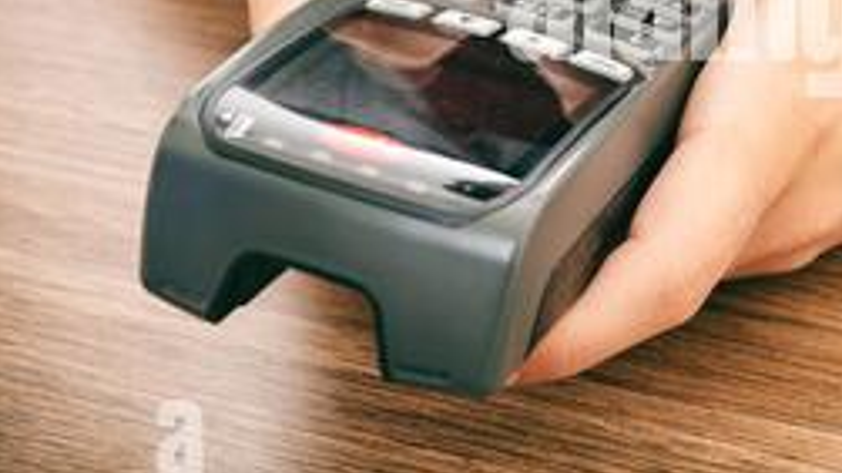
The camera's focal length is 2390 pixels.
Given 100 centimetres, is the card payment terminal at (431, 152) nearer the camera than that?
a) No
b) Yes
b
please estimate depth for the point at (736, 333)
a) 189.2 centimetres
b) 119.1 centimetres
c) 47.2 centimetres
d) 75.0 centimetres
c
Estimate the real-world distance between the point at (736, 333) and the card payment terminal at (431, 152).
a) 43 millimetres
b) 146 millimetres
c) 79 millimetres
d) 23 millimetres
c
